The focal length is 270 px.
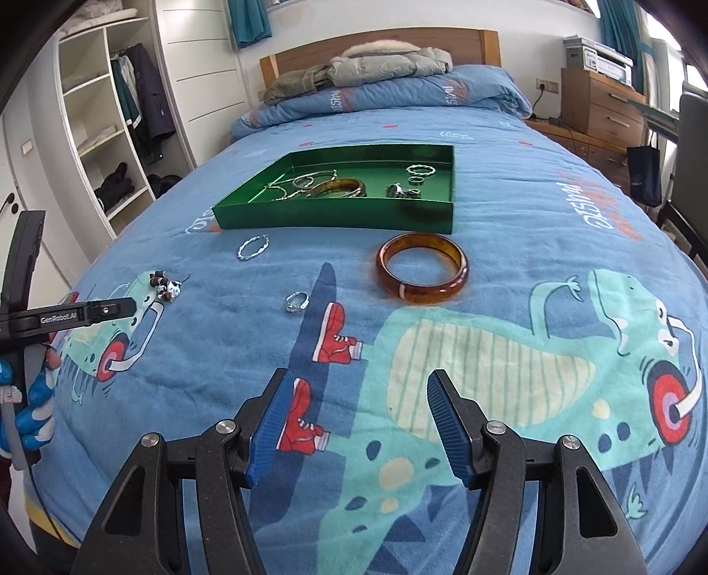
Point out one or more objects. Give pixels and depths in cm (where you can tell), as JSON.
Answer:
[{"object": "green tray", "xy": [336, 217], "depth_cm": 27.0}, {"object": "brown-and-white bead bracelet", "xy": [166, 285]}, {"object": "blue dinosaur-print blanket", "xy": [487, 354], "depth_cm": 15.7}, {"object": "small silver ring", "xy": [297, 303]}, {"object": "printer", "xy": [587, 58]}, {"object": "twisted silver bangle", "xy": [253, 248]}]

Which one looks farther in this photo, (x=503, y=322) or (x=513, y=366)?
(x=503, y=322)

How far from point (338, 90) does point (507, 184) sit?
1164 mm

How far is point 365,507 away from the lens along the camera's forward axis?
0.104 m

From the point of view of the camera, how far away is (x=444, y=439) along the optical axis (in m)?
0.086

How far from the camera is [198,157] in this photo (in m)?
1.253

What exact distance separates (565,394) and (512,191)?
27.7 cm

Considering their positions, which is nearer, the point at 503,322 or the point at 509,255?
the point at 503,322

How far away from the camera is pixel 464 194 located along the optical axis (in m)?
0.302

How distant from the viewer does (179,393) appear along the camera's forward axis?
172 mm

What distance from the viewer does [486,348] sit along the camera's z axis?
16.0 centimetres

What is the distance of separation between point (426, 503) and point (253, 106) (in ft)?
7.706

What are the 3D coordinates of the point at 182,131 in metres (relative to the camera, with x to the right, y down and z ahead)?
(-1.027, -0.985, 1.094)

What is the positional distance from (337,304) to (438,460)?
0.130 m

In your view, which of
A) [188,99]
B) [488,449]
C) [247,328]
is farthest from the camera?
[188,99]

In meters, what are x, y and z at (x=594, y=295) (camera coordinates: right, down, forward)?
(0.192, -0.005, 0.163)

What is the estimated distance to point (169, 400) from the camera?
169 millimetres

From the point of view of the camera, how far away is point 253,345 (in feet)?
0.627
